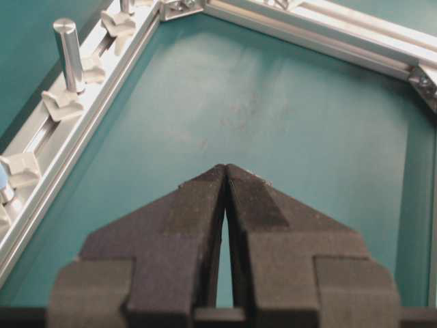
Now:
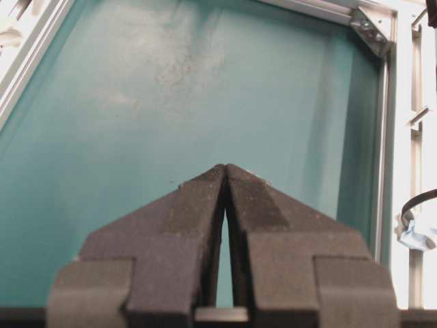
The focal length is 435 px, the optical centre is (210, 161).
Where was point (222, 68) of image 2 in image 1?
[284, 114]
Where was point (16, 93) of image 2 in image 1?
[93, 126]
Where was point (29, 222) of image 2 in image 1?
hidden
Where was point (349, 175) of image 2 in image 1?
[406, 228]
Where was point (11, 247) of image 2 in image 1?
hidden
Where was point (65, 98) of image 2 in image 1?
[137, 133]
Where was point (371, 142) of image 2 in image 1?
[428, 197]
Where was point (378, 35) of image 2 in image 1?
[436, 93]
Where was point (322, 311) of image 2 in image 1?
on the gripper
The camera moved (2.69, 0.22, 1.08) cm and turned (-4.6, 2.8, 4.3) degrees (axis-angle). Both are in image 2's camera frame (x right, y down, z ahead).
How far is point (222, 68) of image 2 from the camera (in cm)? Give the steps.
Same point in image 1: (284, 114)
Lens distortion: small
Without the rotation = (284, 114) rotated by (4.6, -2.8, -4.3) degrees = (258, 74)
Disparity in x = 258 − 222 = 36 px
Pixels from centre = 258 − 210 = 48 px
Depth = (focal length × move right − pixels from centre × move ahead) / disparity = (435 × 2.69 − 48 × 1.08) / 36 = (1170.15 − 51.84) / 36 = 1118.31 / 36 = 31.1 cm
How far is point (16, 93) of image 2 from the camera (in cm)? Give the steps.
Same point in image 1: (93, 126)
Lens distortion: small
Without the rotation = (93, 126) rotated by (4.6, -2.8, -4.3) degrees = (65, 100)
Disparity in x = 65 − 16 = 49 px
Pixels from centre = 65 − 210 = -145 px
Depth = (focal length × move right − pixels from centre × move ahead) / disparity = (435 × 2.69 − (-145) × 1.08) / 49 = (1170.15 − (-156.6)) / 49 = 1326.75 / 49 = 27.1 cm
